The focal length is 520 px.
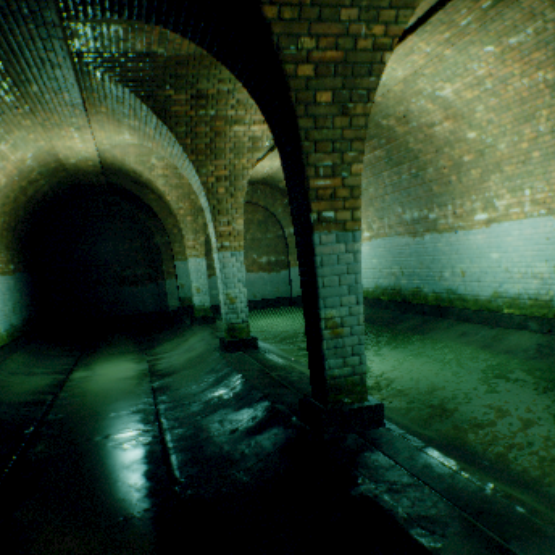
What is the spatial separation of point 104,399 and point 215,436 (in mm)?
3772

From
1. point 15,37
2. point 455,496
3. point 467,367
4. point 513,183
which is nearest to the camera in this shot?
point 455,496

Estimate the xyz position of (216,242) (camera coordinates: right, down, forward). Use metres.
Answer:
(-1.06, -0.55, 9.31)

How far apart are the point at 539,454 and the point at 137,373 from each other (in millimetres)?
8136

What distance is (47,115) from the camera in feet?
29.4

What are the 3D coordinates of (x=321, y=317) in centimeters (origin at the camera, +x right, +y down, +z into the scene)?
(40, 38, 457)

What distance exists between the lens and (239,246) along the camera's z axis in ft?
30.9

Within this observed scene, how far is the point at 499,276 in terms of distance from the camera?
31.8 feet

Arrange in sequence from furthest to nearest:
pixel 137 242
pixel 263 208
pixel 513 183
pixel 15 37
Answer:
pixel 263 208, pixel 137 242, pixel 513 183, pixel 15 37

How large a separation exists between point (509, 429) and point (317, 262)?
3.05 meters

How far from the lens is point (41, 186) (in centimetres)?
1418

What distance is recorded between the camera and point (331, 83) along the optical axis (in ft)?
14.4

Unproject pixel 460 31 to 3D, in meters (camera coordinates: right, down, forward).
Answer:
(2.36, -3.08, 7.17)

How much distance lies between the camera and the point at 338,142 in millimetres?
4507

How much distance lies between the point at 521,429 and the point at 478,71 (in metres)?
5.49

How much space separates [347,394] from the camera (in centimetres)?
465

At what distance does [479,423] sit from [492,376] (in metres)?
2.13

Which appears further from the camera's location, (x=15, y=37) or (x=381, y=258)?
(x=381, y=258)

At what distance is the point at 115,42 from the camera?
6.79m

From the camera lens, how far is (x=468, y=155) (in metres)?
9.97

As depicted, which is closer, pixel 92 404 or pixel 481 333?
pixel 92 404

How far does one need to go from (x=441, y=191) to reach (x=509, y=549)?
9.41 meters

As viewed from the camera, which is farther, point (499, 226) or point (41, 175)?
point (41, 175)
